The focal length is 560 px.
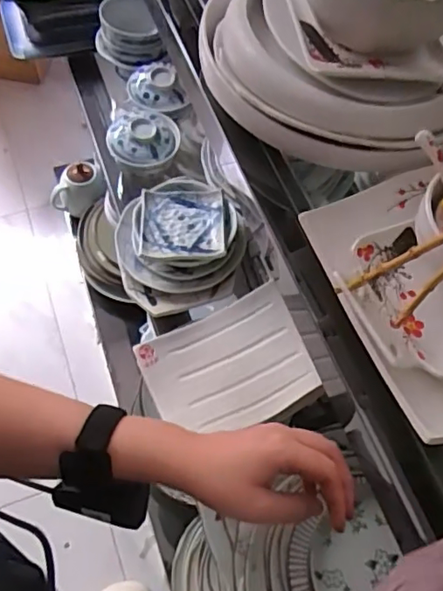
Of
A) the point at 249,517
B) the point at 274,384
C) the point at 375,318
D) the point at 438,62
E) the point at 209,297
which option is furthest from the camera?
the point at 209,297

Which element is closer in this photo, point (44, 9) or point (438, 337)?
point (438, 337)

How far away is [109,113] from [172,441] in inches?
34.34

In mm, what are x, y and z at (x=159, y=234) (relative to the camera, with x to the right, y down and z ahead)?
(-93, -91, 834)

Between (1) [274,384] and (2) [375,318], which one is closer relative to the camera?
(2) [375,318]

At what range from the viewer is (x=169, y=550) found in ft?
4.201

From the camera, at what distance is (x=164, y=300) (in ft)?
2.761

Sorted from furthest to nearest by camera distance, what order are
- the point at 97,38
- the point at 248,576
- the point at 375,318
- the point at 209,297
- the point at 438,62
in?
1. the point at 97,38
2. the point at 209,297
3. the point at 248,576
4. the point at 438,62
5. the point at 375,318

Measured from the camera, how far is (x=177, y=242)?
0.830 metres

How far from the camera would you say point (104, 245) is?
1.435 metres

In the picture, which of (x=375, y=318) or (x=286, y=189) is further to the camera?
(x=286, y=189)

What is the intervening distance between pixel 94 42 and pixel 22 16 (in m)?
0.145

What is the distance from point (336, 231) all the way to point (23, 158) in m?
1.650

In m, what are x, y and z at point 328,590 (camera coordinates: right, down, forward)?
(0.103, 0.284, 0.546)

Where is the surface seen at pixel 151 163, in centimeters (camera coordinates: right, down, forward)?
(-11.8, -22.2, 93.8)

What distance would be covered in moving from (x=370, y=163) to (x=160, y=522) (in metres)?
1.037

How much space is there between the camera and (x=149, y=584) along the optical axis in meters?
1.253

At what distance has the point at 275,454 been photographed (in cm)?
38.0

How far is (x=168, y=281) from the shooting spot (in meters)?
0.846

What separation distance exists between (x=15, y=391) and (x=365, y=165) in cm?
37.3

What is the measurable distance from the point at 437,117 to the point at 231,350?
34.9 centimetres

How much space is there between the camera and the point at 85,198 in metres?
1.489

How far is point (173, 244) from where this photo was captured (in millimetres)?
828
